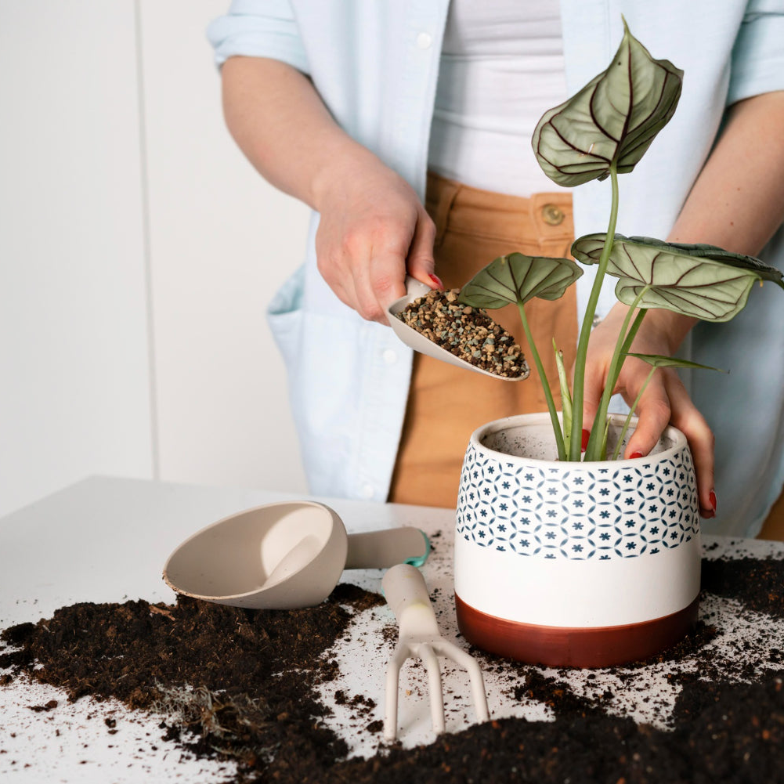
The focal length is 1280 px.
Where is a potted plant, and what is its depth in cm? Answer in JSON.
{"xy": [535, 469], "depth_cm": 72.4}
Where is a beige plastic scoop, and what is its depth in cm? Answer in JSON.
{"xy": [282, 555], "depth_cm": 87.3}
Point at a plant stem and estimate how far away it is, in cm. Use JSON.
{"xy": [591, 319], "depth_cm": 73.9}
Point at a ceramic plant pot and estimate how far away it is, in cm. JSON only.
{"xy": [575, 548], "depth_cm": 72.5}
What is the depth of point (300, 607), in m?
0.836
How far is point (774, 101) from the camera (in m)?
1.048
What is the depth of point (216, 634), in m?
0.797
